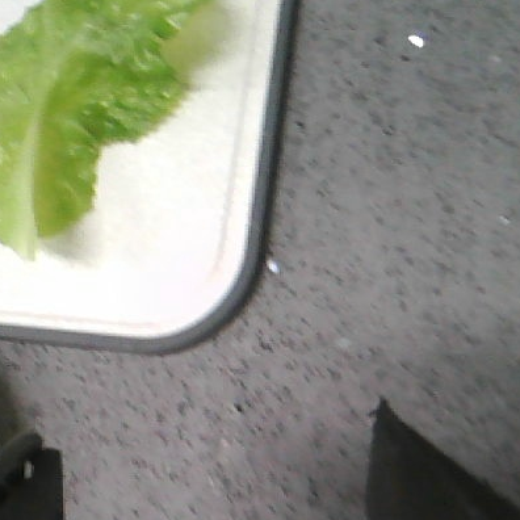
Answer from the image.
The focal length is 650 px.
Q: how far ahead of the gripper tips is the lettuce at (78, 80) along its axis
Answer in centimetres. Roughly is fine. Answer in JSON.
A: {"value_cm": 20}
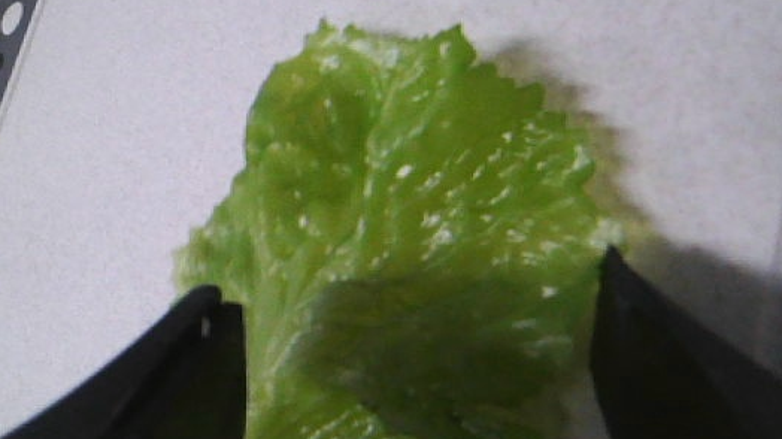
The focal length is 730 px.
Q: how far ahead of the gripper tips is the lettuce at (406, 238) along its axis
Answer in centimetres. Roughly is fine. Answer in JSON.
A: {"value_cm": 2}
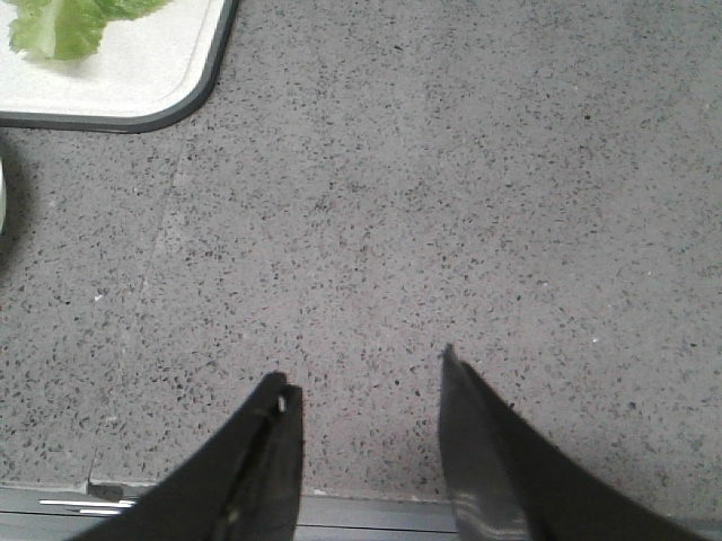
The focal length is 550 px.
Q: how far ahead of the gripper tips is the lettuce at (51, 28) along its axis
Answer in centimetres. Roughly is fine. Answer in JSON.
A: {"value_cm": 26}
